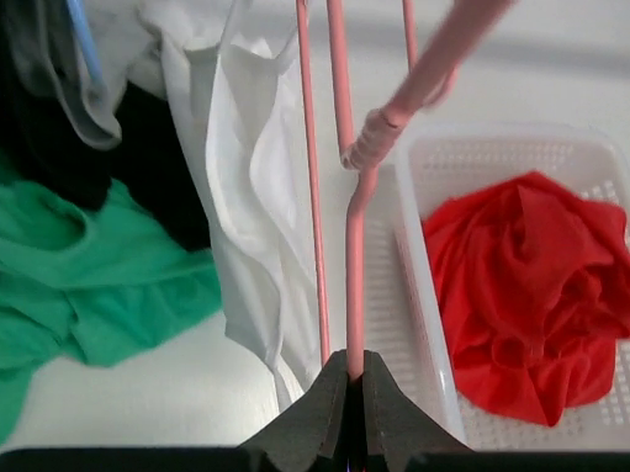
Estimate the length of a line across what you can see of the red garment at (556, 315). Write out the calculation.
Physical size ≈ 23.8 cm
Opposite edges: (525, 175), (577, 405)
Apparent size = √((577 - 525)² + (405 - 175)²) = 236 px
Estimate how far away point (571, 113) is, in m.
0.636
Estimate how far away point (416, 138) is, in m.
0.413
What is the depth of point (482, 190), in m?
0.502
